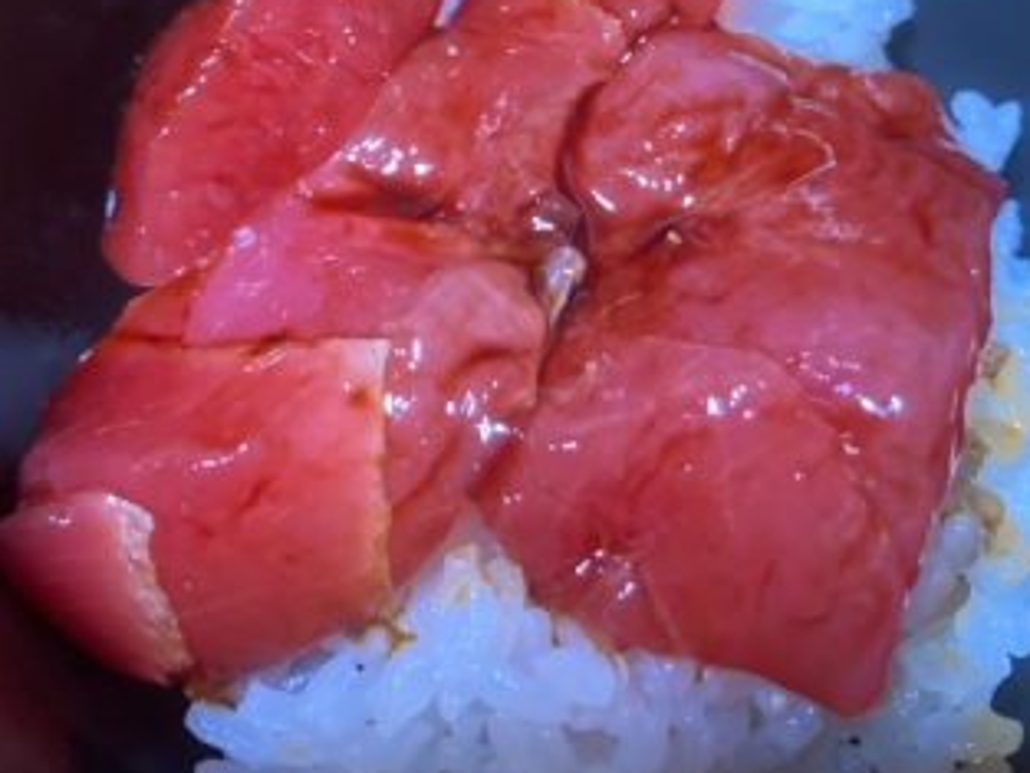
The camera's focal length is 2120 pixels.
The span of the raw tuna slice at (755, 360) from edge to edge is 3.1 cm.
